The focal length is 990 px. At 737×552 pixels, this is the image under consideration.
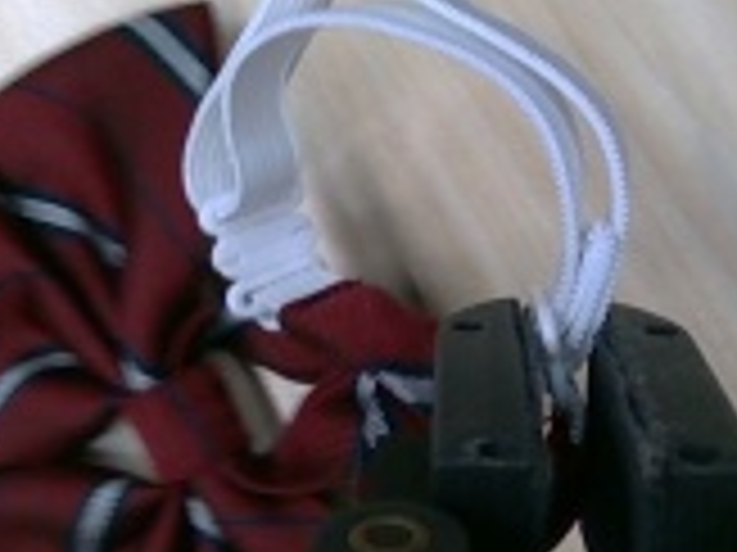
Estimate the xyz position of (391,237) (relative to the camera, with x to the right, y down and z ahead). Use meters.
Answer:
(0.004, -0.006, 0.165)

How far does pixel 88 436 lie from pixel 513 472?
0.107m

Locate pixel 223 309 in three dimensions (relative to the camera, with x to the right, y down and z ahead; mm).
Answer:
(-22, 5, 159)

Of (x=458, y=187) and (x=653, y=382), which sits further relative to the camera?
(x=458, y=187)

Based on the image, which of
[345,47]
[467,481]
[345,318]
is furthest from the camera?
[345,47]

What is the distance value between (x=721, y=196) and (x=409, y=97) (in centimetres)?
5.4

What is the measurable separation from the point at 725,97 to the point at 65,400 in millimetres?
117

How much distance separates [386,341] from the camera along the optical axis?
146 millimetres

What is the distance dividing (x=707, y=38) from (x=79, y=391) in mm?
117

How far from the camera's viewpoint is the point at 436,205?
0.164 metres

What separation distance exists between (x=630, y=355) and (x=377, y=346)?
6.0 centimetres

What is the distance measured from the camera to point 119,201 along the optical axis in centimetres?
16.3

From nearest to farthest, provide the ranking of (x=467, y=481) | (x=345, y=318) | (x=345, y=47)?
(x=467, y=481), (x=345, y=318), (x=345, y=47)

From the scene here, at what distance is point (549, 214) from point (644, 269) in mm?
18

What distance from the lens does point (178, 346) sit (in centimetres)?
15.6

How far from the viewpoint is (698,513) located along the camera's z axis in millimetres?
71

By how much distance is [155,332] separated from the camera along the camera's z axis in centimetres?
15.4

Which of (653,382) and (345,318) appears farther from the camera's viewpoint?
(345,318)

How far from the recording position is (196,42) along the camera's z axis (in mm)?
159

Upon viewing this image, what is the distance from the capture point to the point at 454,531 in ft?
0.233

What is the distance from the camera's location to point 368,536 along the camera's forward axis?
0.072 metres

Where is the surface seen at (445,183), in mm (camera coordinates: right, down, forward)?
(13, -15, 164)
